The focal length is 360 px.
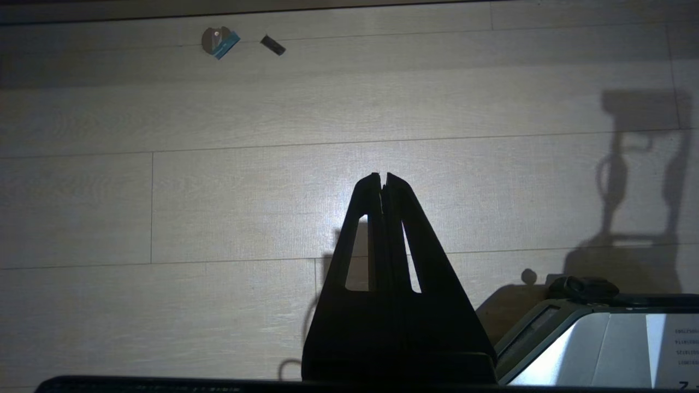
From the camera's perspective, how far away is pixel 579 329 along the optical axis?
0.344 meters

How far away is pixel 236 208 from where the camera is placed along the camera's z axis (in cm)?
61.8

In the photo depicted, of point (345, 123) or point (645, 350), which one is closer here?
point (645, 350)

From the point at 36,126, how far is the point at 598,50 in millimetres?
1033

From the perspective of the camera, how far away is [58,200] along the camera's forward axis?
2.076ft

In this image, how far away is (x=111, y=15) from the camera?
2.100 feet

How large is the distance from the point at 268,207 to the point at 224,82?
0.245 m

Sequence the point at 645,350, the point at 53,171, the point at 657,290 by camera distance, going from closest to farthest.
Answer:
1. the point at 645,350
2. the point at 657,290
3. the point at 53,171

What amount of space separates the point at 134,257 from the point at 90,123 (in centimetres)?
26.1

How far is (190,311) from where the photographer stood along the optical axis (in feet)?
1.975

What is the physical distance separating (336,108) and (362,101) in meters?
0.049

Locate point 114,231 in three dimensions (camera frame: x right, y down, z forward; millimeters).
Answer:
(-417, 55, 622)

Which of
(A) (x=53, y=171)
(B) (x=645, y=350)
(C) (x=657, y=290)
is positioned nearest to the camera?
(B) (x=645, y=350)

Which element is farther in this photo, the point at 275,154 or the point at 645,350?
the point at 275,154

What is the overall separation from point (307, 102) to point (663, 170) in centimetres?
63.0

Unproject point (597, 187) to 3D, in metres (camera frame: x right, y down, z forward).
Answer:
(0.427, -0.022, 0.605)

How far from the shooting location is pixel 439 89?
630mm

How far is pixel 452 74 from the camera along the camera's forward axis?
63.2cm

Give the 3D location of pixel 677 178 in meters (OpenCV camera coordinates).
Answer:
(0.563, -0.038, 0.603)

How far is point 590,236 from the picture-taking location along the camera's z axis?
1.961ft

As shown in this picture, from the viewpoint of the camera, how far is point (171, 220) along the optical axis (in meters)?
0.620

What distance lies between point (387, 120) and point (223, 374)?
518 millimetres
